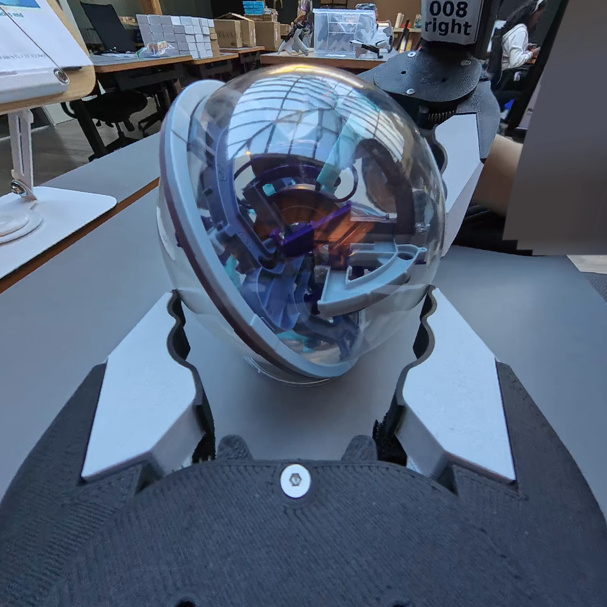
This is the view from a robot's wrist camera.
Q: Compare the clipboard at 33,49 with the white stand at 49,210: which one is closer to the camera? Reply in plain English.
A: The clipboard.
Q: What distance is the grey counter at 65,295 from the camera at? Reply in plain English.
A: Somewhere near 0.25 m.
Q: Let me know the depth of the spot at 539,8. Reply in plain English.
A: Estimated at 2.92 m.
Q: Tell me which of the spot at 309,22 and the spot at 113,118 is more distant from the lens. Reply in plain English.
A: The spot at 113,118, I'd say.
Q: camera distance: the spot at 325,48 less than the spot at 23,291?
A: no
Q: So how far away from us is the spot at 229,403 in this picture? Reply in plain English.
A: Close to 0.18 m.
